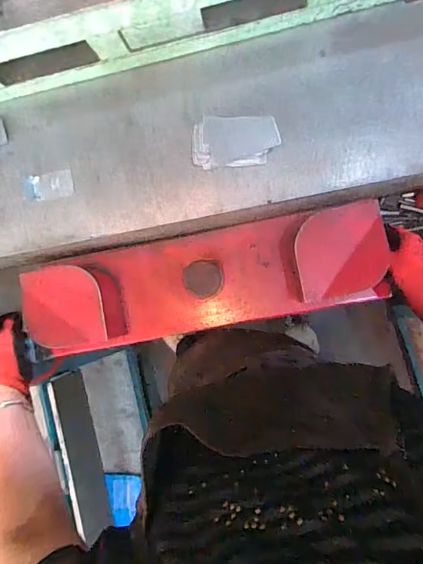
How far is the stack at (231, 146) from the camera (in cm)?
55.1
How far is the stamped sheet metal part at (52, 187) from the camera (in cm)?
60.8
